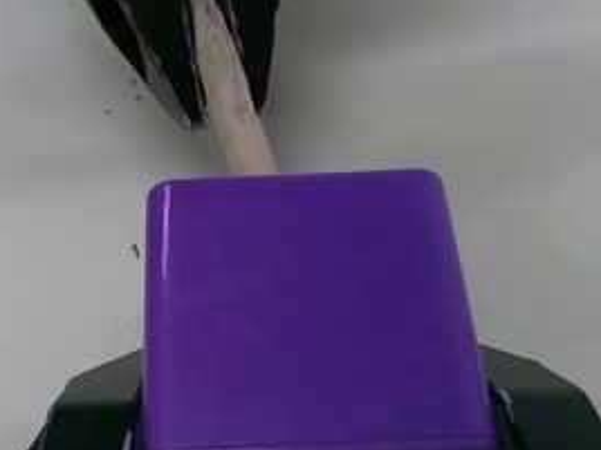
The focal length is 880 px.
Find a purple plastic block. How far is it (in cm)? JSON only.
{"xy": [315, 388], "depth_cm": 7.1}
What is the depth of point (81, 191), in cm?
12.1
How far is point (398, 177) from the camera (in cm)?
8.1
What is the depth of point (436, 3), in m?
0.13
